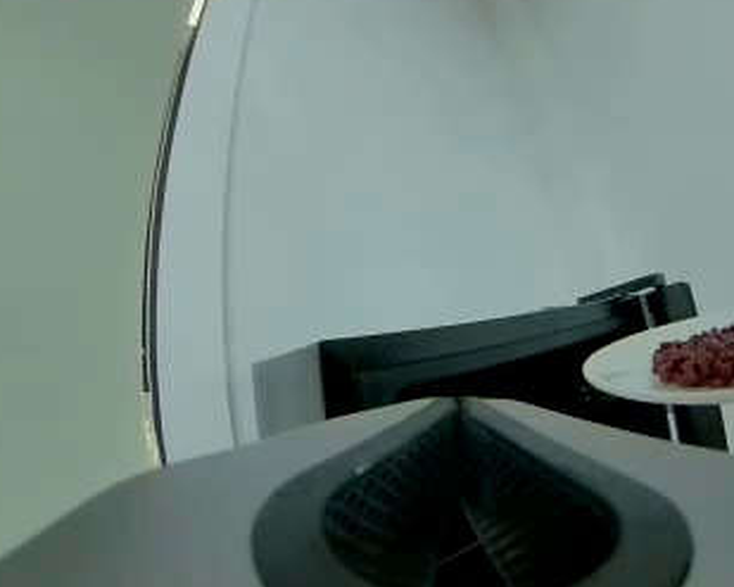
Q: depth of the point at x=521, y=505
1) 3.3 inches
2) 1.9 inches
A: 1)
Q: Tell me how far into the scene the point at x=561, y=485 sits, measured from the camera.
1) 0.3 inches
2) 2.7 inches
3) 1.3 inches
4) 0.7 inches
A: 2)
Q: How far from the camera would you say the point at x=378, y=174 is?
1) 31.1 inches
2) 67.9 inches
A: 1)
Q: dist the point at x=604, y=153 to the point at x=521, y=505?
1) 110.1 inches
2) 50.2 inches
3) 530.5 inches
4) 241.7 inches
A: 2)
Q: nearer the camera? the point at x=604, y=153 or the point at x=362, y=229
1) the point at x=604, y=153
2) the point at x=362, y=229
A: 2)
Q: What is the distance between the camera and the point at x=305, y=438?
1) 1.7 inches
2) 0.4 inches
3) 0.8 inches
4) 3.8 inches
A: 4)
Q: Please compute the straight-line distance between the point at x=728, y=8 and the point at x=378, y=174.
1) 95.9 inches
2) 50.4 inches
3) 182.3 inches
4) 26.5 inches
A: 2)
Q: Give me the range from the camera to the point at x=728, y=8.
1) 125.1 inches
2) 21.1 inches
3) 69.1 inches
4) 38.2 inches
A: 2)
